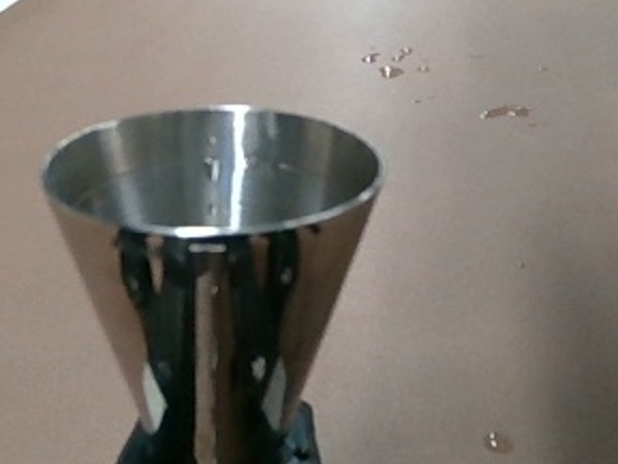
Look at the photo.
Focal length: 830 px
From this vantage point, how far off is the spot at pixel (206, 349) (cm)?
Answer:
The spot at pixel (206, 349) sits about 10.3 centimetres away.
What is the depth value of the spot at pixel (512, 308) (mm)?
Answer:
The spot at pixel (512, 308) sits about 376 millimetres away.
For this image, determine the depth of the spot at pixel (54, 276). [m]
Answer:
Its depth is about 0.405 metres.
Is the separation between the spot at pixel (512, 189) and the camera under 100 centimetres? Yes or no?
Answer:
yes
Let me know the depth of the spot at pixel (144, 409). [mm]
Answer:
116 millimetres, roughly.
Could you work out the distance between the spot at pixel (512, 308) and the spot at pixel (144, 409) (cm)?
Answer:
Roughly 28.4 centimetres in a straight line.
